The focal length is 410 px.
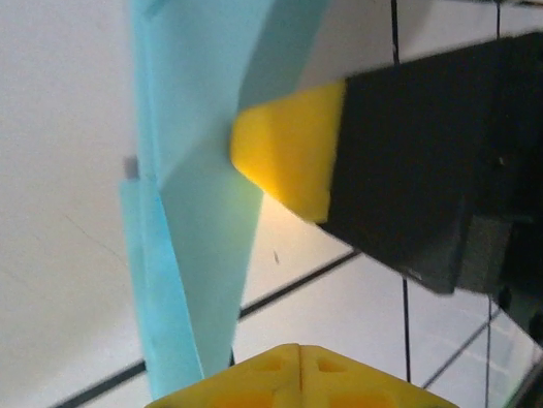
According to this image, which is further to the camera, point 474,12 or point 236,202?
point 474,12

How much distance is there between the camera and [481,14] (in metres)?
0.209

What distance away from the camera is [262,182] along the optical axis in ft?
0.356

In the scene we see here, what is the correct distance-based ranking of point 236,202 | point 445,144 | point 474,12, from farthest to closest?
1. point 474,12
2. point 236,202
3. point 445,144

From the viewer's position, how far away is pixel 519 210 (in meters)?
0.094

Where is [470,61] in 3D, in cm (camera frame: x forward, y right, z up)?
(8.3, 4.1, 2.9)

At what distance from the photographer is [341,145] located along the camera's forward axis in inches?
3.60

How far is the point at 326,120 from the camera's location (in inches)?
3.60

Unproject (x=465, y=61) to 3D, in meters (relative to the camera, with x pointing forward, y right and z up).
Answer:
(0.083, 0.040, 0.030)

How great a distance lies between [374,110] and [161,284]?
0.235 ft

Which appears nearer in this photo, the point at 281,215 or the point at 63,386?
the point at 63,386

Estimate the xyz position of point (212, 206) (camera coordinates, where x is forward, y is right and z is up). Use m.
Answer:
(0.120, -0.017, -0.001)

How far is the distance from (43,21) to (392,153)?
3.11 inches

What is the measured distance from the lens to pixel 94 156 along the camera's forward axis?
9.8cm

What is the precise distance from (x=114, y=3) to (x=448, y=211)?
0.292 ft

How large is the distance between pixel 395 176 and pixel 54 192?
7.6cm

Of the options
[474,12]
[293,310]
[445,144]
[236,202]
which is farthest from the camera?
[474,12]

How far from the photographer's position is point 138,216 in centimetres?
10.6

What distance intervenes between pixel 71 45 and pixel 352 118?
6.4 cm

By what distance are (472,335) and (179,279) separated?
0.220m

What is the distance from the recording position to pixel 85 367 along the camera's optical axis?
0.336 ft

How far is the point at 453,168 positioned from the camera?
8.5cm
